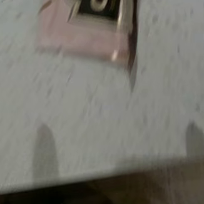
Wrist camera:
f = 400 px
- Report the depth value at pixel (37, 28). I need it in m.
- The camera is 0.232 meters from pixel (37, 28).
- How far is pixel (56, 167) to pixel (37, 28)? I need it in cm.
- 8.5 centimeters or so.
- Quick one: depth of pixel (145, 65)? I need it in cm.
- The camera is 22.8 centimeters from pixel (145, 65).
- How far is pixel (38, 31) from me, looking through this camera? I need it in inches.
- 9.2 inches from the camera.
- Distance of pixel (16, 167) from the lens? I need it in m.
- 0.252 meters from the camera.
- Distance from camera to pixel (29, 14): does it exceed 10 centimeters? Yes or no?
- yes
